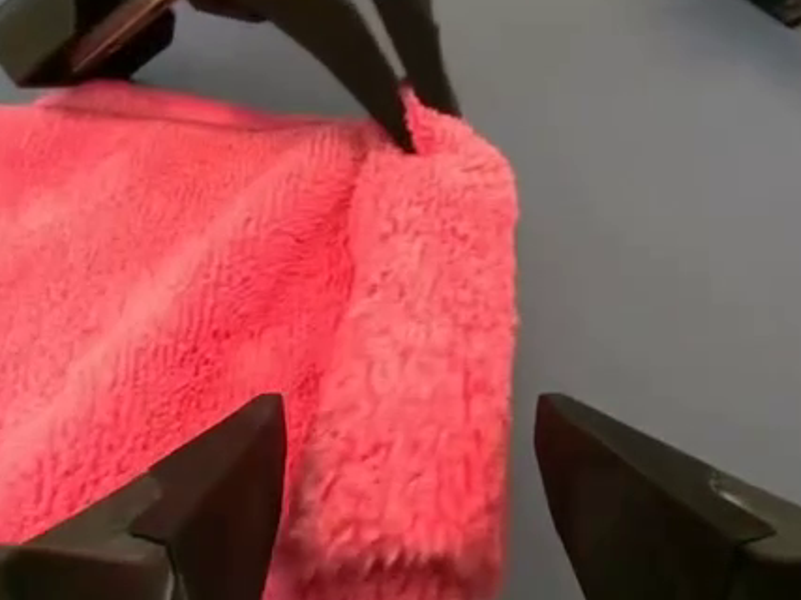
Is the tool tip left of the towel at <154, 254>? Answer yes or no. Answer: No
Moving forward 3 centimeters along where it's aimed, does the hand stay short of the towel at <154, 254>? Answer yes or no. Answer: Yes
